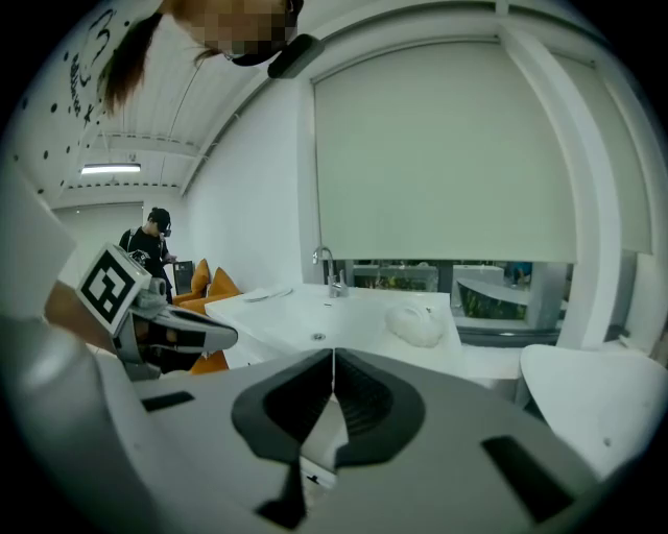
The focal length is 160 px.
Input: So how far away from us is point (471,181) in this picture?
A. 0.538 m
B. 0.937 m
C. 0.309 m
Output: A
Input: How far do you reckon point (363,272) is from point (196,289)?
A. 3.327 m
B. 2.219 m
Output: B
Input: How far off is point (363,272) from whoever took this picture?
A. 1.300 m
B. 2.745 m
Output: A
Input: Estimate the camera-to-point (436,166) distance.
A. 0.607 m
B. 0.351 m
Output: A
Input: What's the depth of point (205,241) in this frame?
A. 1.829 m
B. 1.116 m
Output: A
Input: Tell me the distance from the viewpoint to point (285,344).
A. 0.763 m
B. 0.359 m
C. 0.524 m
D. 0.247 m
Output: B
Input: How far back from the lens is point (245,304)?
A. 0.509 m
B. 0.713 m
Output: B
